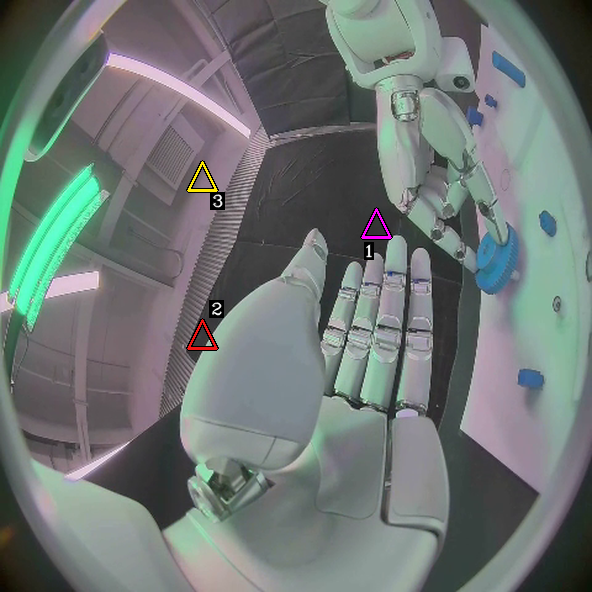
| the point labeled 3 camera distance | 156.4cm |
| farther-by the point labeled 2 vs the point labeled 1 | 32.3cm |
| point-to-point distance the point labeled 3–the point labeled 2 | 150.4cm |
